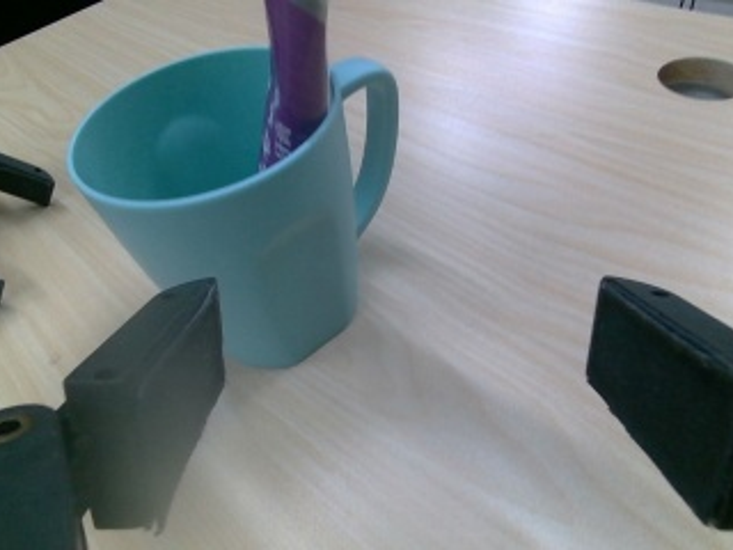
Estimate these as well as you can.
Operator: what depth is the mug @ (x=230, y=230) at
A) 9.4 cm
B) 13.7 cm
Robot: B)
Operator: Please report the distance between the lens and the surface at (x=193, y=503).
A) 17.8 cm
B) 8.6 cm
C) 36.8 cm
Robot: A)
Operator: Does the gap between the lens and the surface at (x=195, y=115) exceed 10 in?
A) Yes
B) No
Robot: B)
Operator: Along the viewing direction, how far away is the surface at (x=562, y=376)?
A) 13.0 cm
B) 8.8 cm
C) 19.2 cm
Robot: C)
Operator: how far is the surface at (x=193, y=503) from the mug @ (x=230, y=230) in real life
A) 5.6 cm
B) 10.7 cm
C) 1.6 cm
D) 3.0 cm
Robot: B)
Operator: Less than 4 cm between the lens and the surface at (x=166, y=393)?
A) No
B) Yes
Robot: A)
